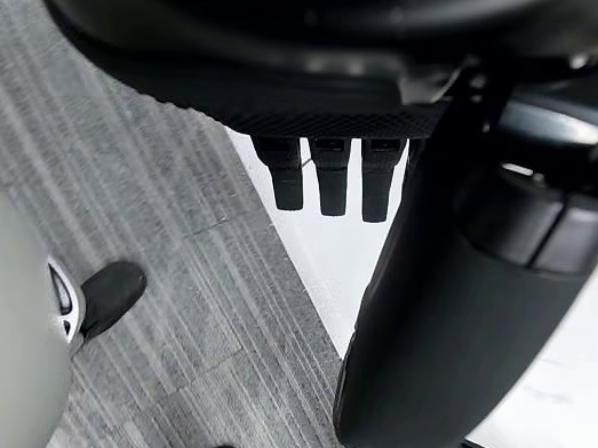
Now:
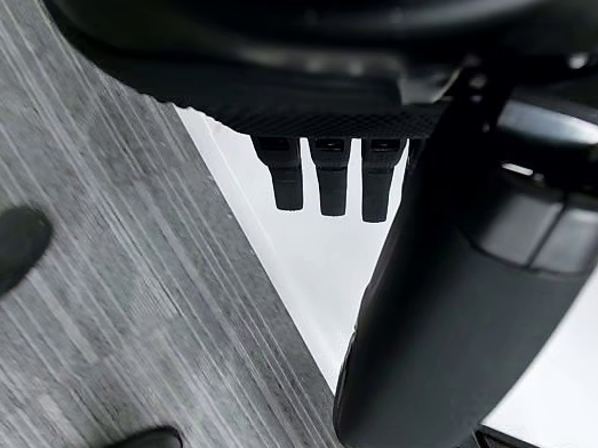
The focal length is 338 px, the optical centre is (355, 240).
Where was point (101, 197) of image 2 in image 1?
[182, 244]
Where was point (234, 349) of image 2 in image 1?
[288, 381]
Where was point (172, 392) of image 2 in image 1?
[234, 420]
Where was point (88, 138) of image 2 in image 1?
[173, 193]
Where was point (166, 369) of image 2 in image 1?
[230, 399]
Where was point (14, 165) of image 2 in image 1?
[113, 219]
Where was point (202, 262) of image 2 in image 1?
[263, 300]
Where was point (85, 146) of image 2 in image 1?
[171, 200]
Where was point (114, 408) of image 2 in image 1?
[187, 435]
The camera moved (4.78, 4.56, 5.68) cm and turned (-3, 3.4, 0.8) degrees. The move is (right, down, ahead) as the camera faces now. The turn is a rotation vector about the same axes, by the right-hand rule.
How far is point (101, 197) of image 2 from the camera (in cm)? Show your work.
In image 1: (182, 244)
Lens distortion: small
Without the rotation = (182, 244) rotated by (3, -3.4, -0.8) degrees = (156, 229)
Parallax in x = 156 - 101 = 55 px
Pixels from centre = 156 - 355 = -199 px
Depth = (focal length * move right - pixels from centre * move ahead) / parallax = (338 * 4.78 - (-199) * 5.68) / 55 = (1615.64 - (-1130.32)) / 55 = 2745.96 / 55 = 49.9 cm
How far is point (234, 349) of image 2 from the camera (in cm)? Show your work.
In image 1: (288, 381)
Lens distortion: small
Without the rotation = (288, 381) rotated by (3, -3.4, -0.8) degrees = (270, 363)
Parallax in x = 270 - 234 = 36 px
Pixels from centre = 270 - 355 = -85 px
Depth = (focal length * move right - pixels from centre * move ahead) / parallax = (338 * 4.78 - (-85) * 5.68) / 36 = (1615.64 - (-482.8)) / 36 = 2098.44 / 36 = 58.3 cm
